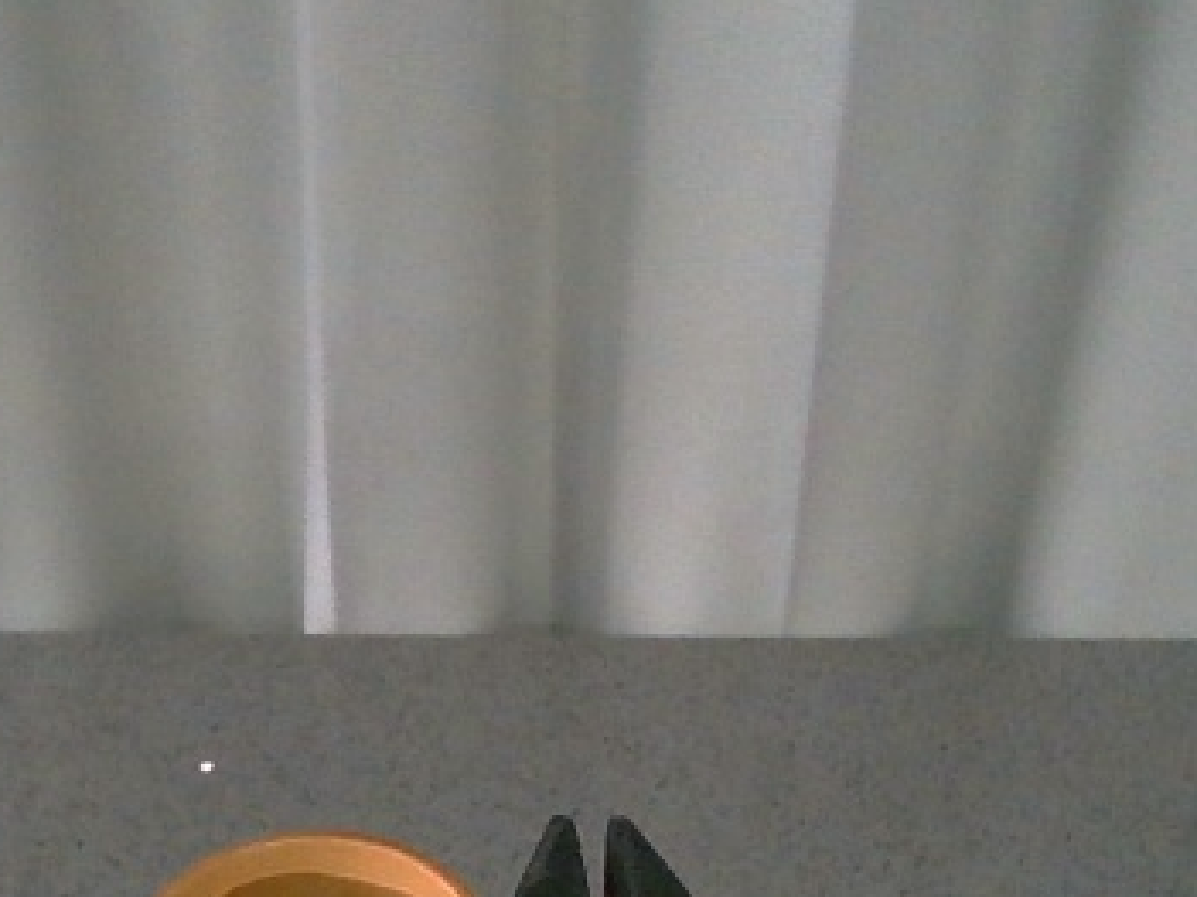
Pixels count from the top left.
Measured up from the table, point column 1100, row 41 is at 10.4 in.
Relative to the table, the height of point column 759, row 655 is 0.0 in.
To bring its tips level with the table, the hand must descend 11.1 in.
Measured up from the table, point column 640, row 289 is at 6.6 in.
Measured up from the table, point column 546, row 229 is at 7.5 in.
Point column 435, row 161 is 8.8 in above the table.
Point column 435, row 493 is 2.9 in above the table.
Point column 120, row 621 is 0.0 in above the table.
